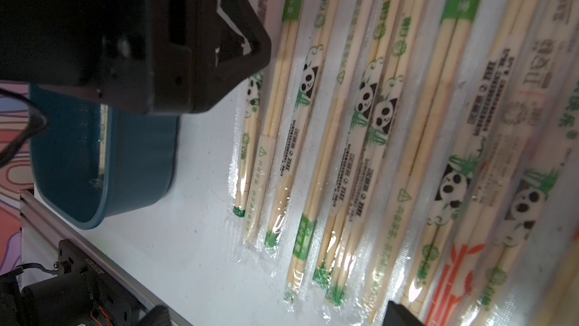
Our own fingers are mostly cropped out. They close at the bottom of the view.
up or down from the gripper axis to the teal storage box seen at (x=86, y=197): Down.
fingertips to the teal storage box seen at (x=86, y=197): 0.26 metres.
